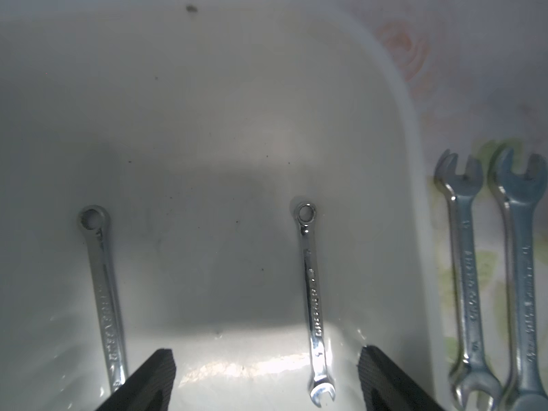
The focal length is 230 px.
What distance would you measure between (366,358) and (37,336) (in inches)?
6.41

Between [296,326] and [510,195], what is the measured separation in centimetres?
15.4

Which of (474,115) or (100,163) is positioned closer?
(100,163)

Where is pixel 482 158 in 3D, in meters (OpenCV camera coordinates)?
(0.129, -0.027, 0.149)

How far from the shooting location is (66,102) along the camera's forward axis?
0.396 ft

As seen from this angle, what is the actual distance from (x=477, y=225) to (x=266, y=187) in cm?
13.3

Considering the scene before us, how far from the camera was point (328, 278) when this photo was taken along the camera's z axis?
0.133m

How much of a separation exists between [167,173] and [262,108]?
62mm

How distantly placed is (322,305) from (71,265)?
13.9 cm

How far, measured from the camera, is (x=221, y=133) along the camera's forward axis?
0.422 feet

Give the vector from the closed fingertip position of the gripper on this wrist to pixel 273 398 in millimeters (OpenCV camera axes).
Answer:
(3, 48, 34)

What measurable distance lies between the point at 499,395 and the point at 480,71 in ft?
0.622

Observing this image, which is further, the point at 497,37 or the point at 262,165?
the point at 497,37

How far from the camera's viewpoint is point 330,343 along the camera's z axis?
13.2cm

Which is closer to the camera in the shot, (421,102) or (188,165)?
(188,165)

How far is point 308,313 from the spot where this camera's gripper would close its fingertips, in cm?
4.5

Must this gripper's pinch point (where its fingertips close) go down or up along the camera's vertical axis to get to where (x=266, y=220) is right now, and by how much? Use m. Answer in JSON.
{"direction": "up", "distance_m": 0.048}

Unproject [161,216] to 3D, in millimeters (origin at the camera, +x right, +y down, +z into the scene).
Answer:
(-61, 6, 123)

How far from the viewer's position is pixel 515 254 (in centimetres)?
14.9

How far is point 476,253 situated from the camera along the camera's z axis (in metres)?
0.146

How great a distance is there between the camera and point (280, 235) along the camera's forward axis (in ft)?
0.429

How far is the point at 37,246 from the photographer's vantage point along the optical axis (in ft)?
0.379

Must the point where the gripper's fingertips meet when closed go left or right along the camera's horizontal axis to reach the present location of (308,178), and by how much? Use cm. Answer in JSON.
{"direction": "right", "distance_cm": 2.3}

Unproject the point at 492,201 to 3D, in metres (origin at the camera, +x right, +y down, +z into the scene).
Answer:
(0.136, -0.002, 0.149)

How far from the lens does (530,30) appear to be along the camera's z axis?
0.517 ft
